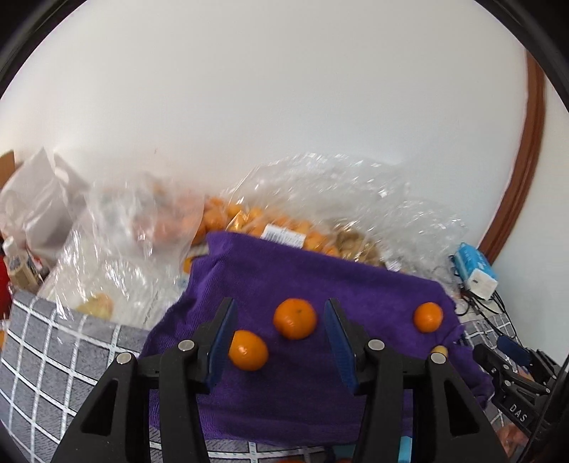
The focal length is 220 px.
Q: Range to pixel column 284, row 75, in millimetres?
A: ~261 mm
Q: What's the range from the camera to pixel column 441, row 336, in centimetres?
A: ~21.8 cm
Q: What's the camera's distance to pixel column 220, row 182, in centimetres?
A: ~35.5 cm
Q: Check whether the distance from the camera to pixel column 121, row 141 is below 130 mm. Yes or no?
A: no
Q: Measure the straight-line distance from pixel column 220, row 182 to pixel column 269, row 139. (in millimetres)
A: ~112 mm
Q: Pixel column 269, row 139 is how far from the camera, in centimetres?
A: ~32.1 cm
